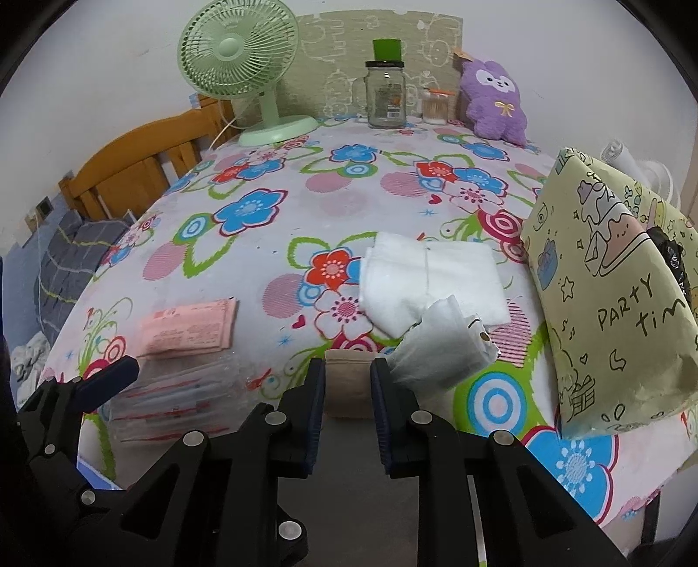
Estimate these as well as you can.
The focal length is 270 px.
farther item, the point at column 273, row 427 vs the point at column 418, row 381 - the point at column 418, row 381
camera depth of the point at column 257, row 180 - 12.5 inches
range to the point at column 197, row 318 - 6.4 inches
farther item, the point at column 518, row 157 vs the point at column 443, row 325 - the point at column 518, row 157
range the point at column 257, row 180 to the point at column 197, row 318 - 9.1 inches
